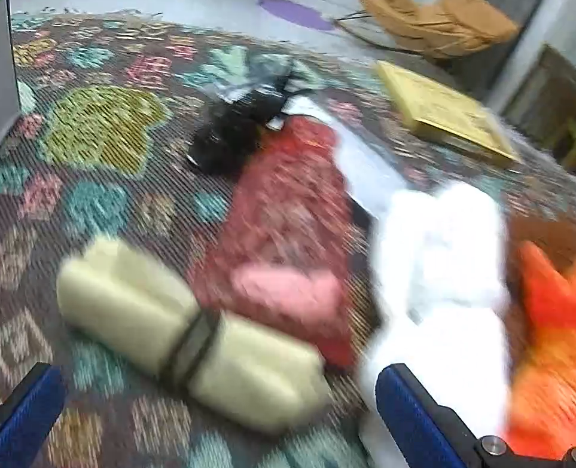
Depth of the spot at (173, 461) from the viewer? Reply in plain English.
Answer: Approximately 12.6 centimeters.
Using depth, how far is the spot at (12, 385) from the spot at (5, 180)? Reply in plain English.
Answer: Somewhere around 12.8 centimeters.
Could you estimate how far the spot at (12, 385) is from the camera? Reply in plain English.
Answer: 11.6 centimeters or so.
Please tell me whether the spot at (5, 180) or the spot at (417, 2) is farther from the camera. Reply in plain English.
Answer: the spot at (417, 2)
What's the depth to the spot at (116, 221)? Reply in plain English.
Answer: About 18.5 centimeters.
How far from the camera would you say the spot at (256, 138) is? Reply in plain English.
Answer: Depth: 21.2 centimeters.
what depth is the spot at (241, 163) at
Reply in plain English.
Answer: I'd say 22.2 centimeters.
